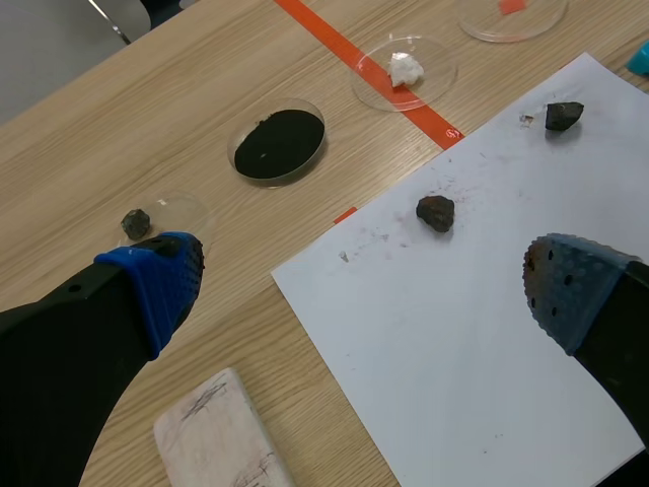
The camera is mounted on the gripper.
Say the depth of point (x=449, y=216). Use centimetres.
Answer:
About 26.9 cm.
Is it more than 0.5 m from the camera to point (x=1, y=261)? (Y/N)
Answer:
N.
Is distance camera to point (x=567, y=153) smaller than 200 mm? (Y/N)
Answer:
N.
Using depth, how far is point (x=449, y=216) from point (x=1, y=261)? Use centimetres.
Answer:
About 40.6 cm.
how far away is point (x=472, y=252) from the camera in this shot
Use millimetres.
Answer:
About 267 mm.
